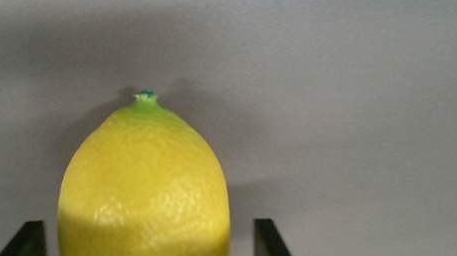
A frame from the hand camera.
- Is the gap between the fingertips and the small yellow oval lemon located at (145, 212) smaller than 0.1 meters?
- yes
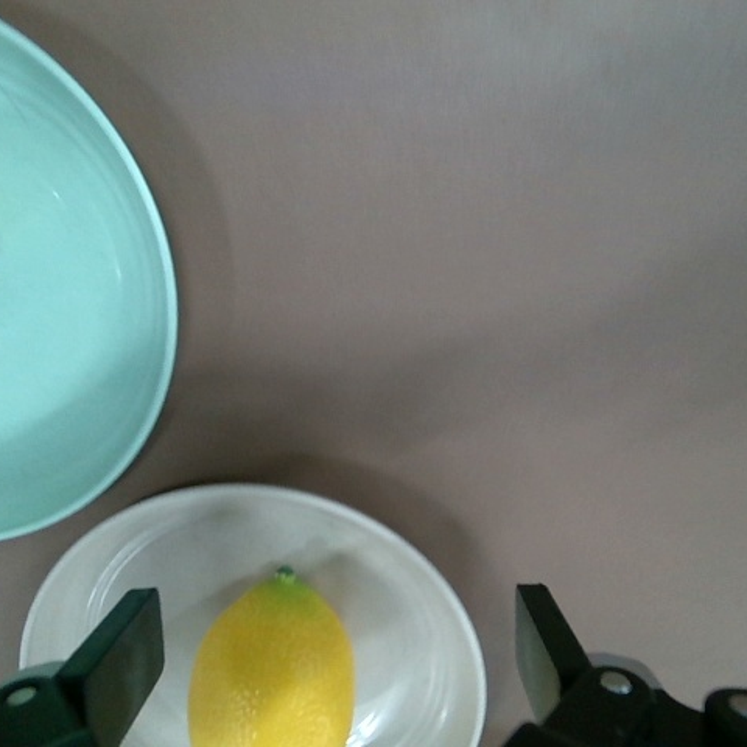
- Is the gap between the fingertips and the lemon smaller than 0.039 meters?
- no
